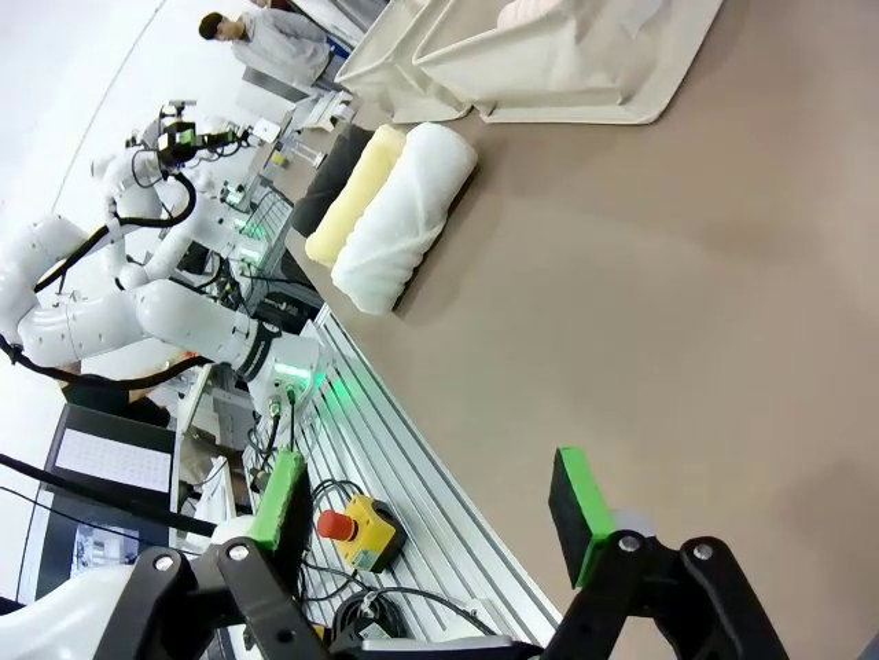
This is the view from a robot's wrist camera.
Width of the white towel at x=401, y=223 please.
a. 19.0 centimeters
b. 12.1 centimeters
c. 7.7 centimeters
c

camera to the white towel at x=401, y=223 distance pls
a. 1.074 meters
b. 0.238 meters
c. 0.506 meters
c

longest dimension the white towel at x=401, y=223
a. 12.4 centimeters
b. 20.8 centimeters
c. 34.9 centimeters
b

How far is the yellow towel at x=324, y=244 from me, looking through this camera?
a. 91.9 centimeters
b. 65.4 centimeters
b

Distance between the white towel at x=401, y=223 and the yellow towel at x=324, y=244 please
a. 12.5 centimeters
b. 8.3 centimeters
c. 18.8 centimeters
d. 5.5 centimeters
c

